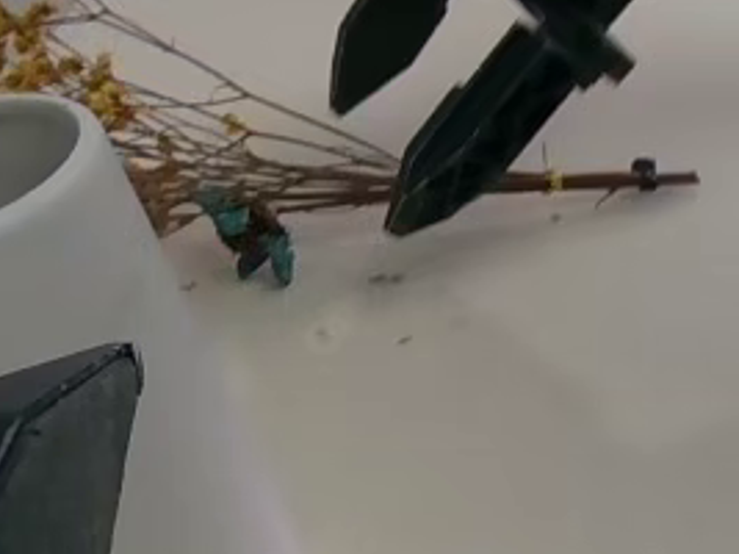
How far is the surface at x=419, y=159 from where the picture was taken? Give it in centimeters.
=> Somewhere near 35.9 cm.
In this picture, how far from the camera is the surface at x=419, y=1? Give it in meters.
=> The depth is 0.370 m.
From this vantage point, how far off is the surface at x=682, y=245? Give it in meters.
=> Estimated at 0.381 m.
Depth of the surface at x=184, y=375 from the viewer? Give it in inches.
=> Roughly 9.0 in from the viewpoint.
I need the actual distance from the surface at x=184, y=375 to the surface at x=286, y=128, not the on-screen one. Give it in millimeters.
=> Just about 273 mm.
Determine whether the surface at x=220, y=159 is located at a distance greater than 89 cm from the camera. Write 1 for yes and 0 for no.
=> 0
